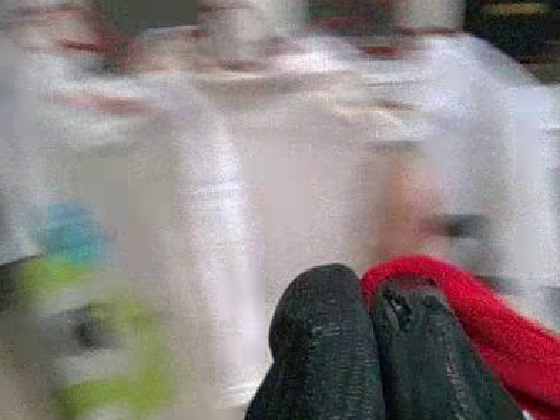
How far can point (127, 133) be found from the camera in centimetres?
53.0

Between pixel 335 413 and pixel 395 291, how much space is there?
25 millimetres

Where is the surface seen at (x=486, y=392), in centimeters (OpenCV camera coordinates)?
(2.3, 2.0, 6.2)

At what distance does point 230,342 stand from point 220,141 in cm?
17.5

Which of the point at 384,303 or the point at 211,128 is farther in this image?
the point at 211,128

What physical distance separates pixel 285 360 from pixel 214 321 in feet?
1.52

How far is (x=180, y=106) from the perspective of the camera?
483 millimetres

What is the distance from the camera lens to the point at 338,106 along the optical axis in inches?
19.92

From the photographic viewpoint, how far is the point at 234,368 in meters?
0.52

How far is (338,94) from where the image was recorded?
50.2 centimetres

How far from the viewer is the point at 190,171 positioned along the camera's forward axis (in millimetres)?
499

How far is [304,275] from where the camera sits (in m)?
0.09

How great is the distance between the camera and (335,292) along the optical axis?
0.254 feet

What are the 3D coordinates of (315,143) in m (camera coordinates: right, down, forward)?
(0.032, -0.060, 0.528)

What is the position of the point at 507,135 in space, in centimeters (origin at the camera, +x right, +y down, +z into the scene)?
(21.7, -7.1, 54.6)

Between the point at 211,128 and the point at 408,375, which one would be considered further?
the point at 211,128

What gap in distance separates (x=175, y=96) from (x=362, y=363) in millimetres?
446

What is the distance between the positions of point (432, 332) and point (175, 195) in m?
0.47

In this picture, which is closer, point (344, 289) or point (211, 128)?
point (344, 289)

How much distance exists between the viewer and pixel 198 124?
1.565 feet
